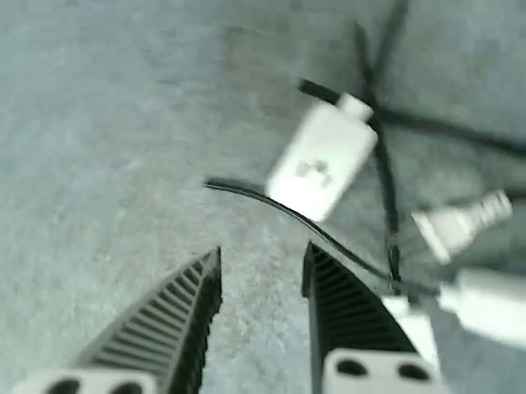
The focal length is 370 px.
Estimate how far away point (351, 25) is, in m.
0.174
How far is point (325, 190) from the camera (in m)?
0.169
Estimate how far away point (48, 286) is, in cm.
25.1
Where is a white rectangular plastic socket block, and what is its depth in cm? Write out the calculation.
Position in the image: (333, 143)
Endpoints: (293, 209), (349, 115)
Apparent size = √((349 - 293)² + (209 - 115)²) = 109 px
True size ≈ 4.9 cm
Distance = focal length · true size / apparent size = 370 · 4.9 / 109 = 16.6 cm
